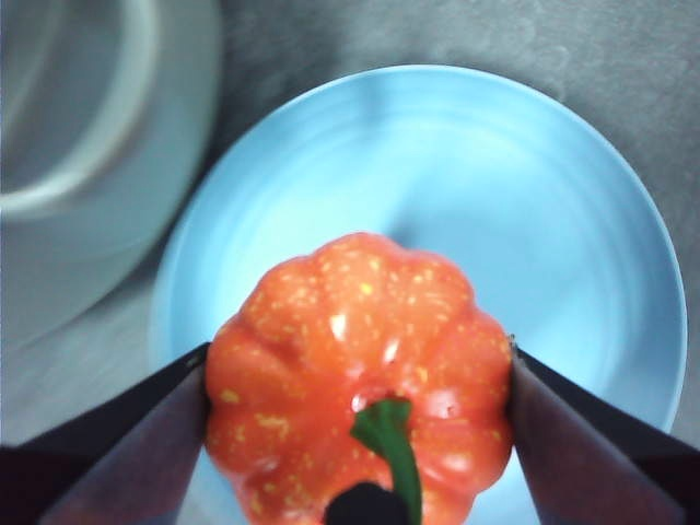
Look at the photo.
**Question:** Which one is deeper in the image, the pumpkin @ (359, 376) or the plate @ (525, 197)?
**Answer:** the plate

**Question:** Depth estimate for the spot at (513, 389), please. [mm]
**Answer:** approx. 119mm

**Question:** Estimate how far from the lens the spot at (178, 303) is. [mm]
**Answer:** approx. 215mm

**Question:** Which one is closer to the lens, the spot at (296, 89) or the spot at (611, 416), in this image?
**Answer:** the spot at (611, 416)

